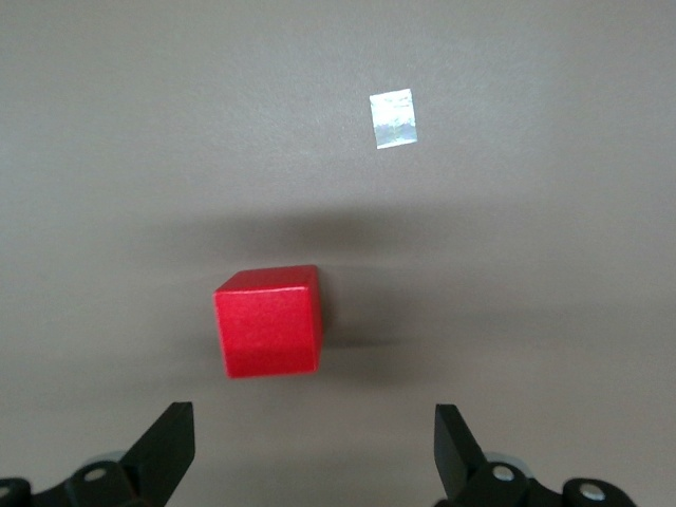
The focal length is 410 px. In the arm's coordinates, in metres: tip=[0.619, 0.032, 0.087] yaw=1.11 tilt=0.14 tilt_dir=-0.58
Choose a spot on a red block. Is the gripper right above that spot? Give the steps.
Red block: at (268, 311)
Where the gripper would land: (324, 347)
Error right in the picture ~ -0.026 m
Error up in the picture ~ 0.027 m
Picture right, in the arm's axes = (cos(yaw), sin(yaw)) = (cos(1.11), sin(1.11)) = (0.445, 0.896)
Picture up, in the arm's axes = (-sin(yaw), cos(yaw)) = (-0.896, 0.445)
Move = error right * picture right + error up * picture up = -0.026 * (0.445, 0.896) + 0.027 * (-0.896, 0.445) = (-0.036, -0.011) m
New position = tip + move = (0.619, 0.032) + (-0.036, -0.011) = (0.583, 0.021) m
Distance to move = sqrt((-0.036)**2 + (-0.011)**2) = 0.038 m
Lined up (within 0.02 m)? 0.038 >= 0.02, so no
